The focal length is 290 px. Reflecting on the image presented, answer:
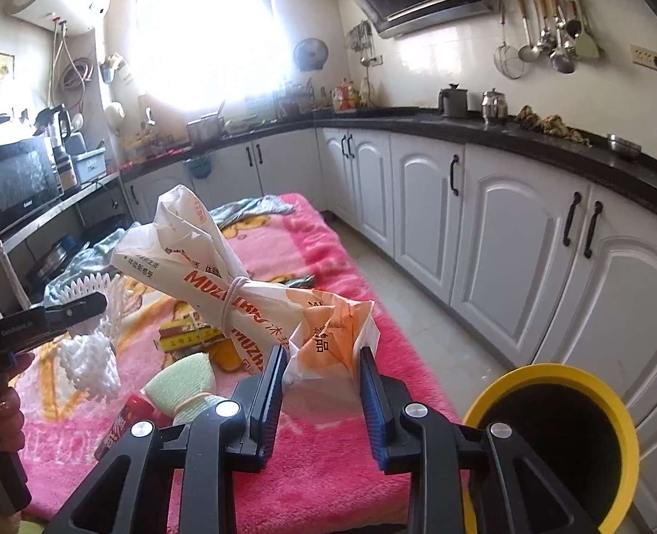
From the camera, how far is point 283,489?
17.7cm

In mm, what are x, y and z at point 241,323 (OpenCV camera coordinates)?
(-43, 28, 136)

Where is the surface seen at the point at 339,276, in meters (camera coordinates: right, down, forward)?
(0.016, 0.014, 0.431)

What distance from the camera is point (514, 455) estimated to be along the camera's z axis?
0.051 m

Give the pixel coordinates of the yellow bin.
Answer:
(553, 450)

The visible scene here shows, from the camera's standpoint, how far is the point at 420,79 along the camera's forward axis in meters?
1.405

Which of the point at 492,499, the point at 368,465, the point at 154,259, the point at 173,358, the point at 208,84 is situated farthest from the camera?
the point at 208,84

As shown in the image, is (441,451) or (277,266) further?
(277,266)

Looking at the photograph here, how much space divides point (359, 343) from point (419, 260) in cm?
109.1

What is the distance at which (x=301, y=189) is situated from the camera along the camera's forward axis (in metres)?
1.862

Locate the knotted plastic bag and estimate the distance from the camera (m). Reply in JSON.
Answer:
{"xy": [249, 300], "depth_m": 0.139}

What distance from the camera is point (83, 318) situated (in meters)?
0.166

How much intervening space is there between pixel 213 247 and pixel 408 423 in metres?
0.133

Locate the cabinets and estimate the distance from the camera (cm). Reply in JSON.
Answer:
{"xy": [502, 239], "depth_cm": 68.6}

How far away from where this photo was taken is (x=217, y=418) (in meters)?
0.069

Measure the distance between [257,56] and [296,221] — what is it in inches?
79.04

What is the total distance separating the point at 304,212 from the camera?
0.674 meters

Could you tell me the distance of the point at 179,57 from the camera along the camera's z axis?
1.535 meters

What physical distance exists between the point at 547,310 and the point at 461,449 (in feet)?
2.425

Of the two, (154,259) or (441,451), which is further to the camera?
(154,259)
